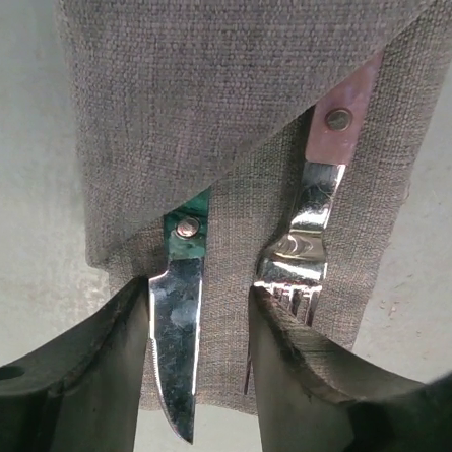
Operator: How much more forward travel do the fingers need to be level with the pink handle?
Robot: roughly 0.9 cm
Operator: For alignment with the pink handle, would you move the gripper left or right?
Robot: right
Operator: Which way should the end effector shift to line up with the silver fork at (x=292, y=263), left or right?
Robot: right
